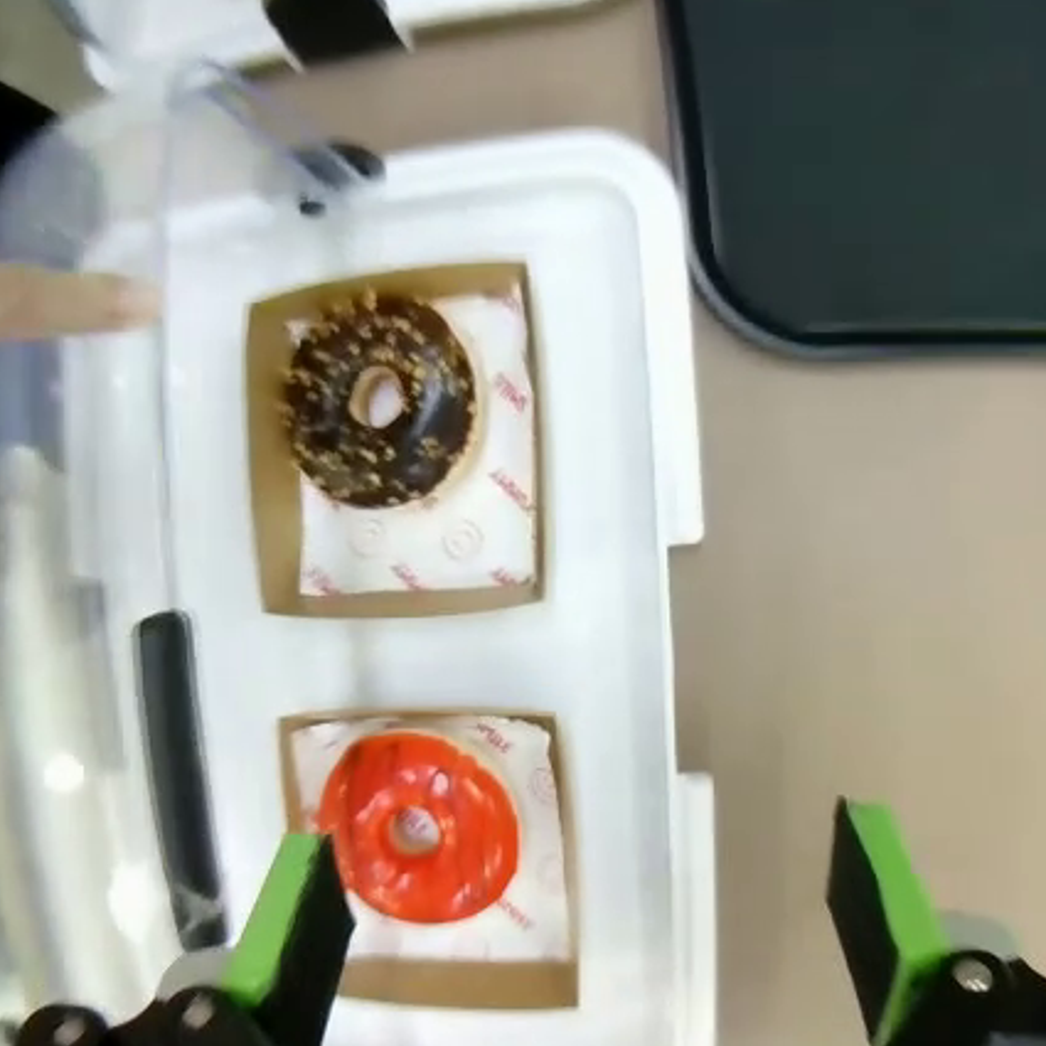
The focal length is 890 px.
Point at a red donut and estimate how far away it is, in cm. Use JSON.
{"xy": [422, 818], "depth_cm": 40.2}
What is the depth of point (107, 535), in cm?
24.0
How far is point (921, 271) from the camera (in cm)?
35.7
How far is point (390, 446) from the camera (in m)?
0.37
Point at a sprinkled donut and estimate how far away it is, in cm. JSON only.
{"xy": [377, 338], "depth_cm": 36.7}
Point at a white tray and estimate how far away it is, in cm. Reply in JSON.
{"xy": [579, 203], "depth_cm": 37.9}
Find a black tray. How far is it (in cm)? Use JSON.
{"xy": [936, 158], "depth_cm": 34.9}
